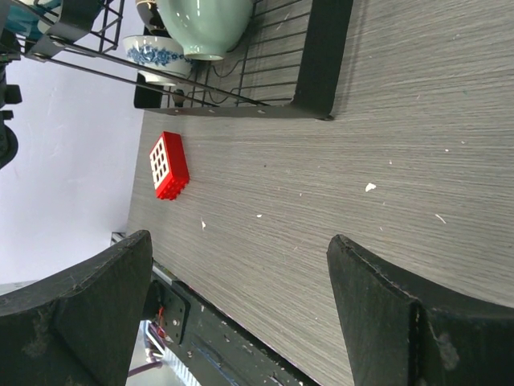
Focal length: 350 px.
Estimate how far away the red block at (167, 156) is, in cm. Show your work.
True size ≈ 11.4 cm
Edge pixels: (163, 132), (174, 198)
Size in pixels = sqrt((174 - 163)^2 + (198 - 132)^2) = 67 px
Distance = focal length * true size / size in pixels = 350 * 11.4 / 67 = 59.6 cm
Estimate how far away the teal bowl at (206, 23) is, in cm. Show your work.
True size ≈ 9.3 cm
Edge pixels: (167, 30), (244, 30)
Size in pixels = 244 - 167 = 77 px
Distance = focal length * true size / size in pixels = 350 * 9.3 / 77 = 42.3 cm
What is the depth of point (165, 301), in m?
0.571
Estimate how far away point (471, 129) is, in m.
0.243
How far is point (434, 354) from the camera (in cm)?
6.6
